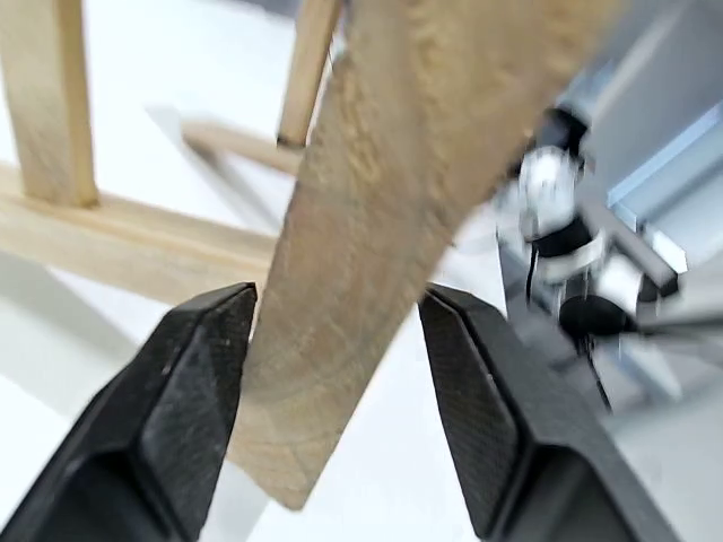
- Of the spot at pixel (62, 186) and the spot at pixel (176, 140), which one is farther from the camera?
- the spot at pixel (176, 140)
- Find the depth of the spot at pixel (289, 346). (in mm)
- 83 mm
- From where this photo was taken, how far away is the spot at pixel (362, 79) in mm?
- 61 mm
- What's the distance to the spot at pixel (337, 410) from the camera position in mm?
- 88 mm
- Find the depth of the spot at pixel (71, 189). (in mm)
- 124 mm
